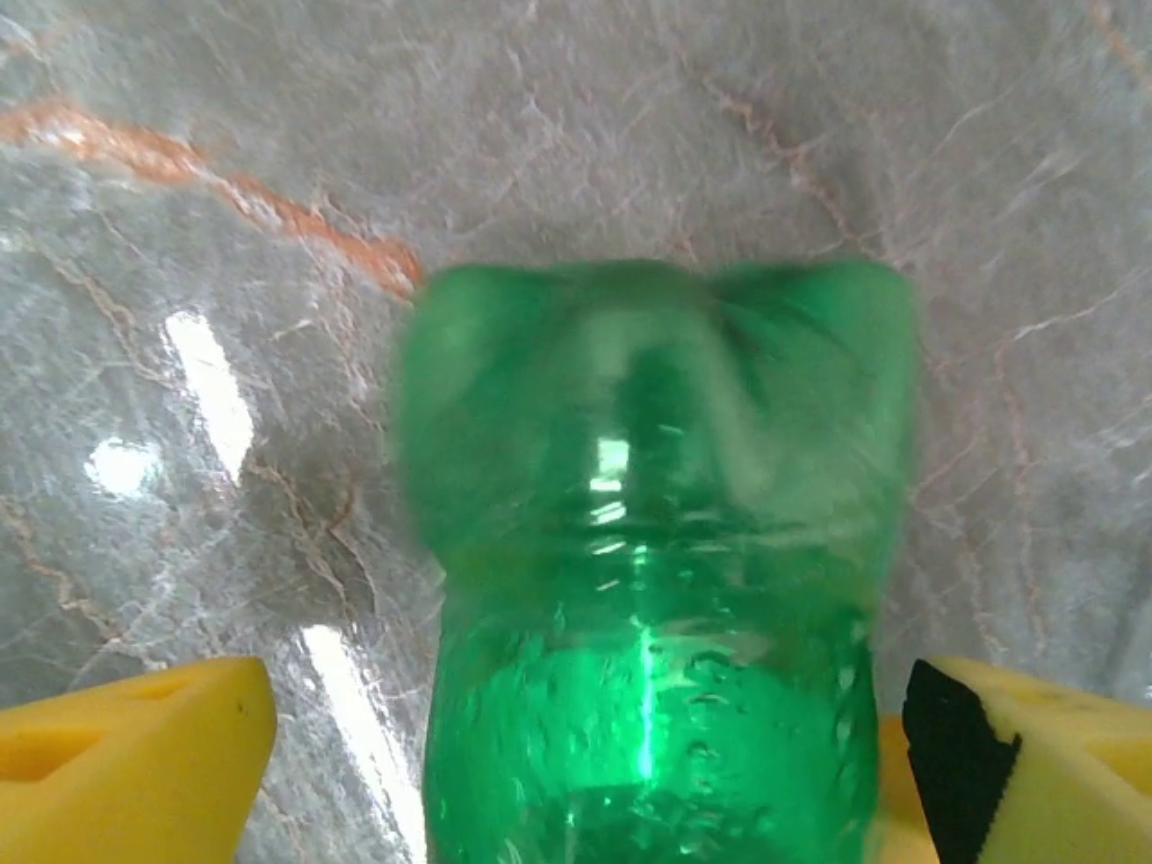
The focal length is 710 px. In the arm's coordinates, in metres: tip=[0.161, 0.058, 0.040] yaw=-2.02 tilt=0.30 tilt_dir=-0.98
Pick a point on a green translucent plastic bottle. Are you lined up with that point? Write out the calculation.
Green translucent plastic bottle: at (654, 454)
Spot straight below the gripper: (576, 695)
Gap right in the picture ≈ 0.009 m
Gap up in the picture ≈ 0.033 m
Picture right, in the arm's axes = (cos(yaw), sin(yaw)) = (cos(-2.02), sin(-2.02)) = (-0.434, -0.901)
Picture up, in the arm's axes = (-sin(yaw), cos(yaw)) = (0.901, -0.434)
Move = gap right × picture right + gap up × picture up = 0.009 × (-0.434, -0.901) + 0.033 × (0.901, -0.434) = (0.026, -0.022) m
New position = tip + move = (0.161, 0.058) + (0.026, -0.022) = (0.187, 0.036) m
Distance to move = √(0.026² + (-0.022)²) = 0.034 m
Lined up (within 0.02 m)? 0.034 ≥ 0.02, so no
